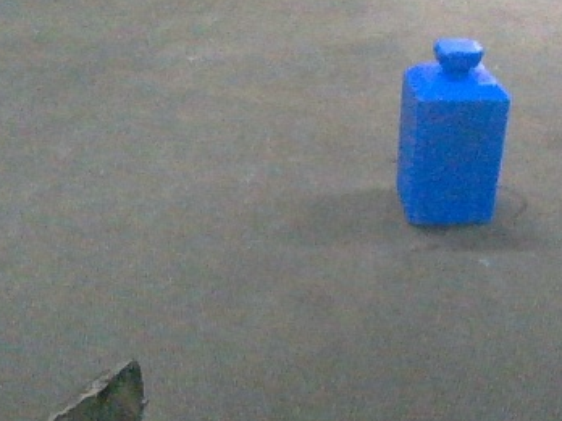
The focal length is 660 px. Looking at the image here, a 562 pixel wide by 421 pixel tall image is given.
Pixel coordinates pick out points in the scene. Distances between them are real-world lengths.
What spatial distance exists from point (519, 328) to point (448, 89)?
0.401ft

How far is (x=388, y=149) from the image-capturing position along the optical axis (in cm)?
44.5

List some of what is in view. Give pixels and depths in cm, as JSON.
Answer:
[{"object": "worktop", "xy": [230, 337], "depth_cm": 27.6}]

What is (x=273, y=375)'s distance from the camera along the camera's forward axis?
255 millimetres

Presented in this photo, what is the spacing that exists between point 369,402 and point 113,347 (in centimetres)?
10.8

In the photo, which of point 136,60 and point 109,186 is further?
point 136,60

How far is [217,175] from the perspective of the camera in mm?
415

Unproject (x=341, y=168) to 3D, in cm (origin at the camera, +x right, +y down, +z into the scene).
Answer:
(3.9, -2.7, 41.9)

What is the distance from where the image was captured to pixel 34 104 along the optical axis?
0.54m

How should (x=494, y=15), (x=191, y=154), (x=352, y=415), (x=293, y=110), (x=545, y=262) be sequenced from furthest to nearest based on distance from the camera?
1. (x=494, y=15)
2. (x=293, y=110)
3. (x=191, y=154)
4. (x=545, y=262)
5. (x=352, y=415)

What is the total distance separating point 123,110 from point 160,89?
0.05 meters

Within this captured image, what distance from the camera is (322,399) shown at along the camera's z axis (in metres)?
0.24

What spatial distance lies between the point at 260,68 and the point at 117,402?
0.55 m

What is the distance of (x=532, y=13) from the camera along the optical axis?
850 mm

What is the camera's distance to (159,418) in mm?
240

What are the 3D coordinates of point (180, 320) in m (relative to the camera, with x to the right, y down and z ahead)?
(-0.043, 0.048, 0.288)

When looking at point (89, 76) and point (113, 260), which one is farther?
point (89, 76)

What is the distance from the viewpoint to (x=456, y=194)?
33.9 centimetres
